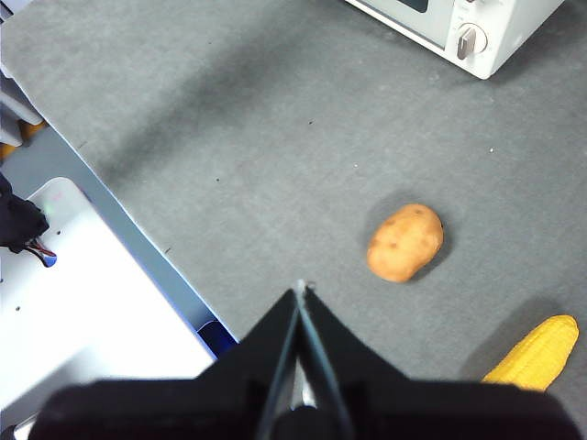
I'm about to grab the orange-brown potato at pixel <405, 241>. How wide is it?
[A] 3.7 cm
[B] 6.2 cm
B
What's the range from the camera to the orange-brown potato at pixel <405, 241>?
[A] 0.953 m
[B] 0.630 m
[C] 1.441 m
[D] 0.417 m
D
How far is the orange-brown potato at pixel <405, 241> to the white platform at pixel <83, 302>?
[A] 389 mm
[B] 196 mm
A
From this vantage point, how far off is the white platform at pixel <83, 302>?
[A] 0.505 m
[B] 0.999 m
A
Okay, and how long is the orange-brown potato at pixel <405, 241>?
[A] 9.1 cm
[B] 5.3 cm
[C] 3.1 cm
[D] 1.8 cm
A
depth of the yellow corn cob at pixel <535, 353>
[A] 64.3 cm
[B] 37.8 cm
B
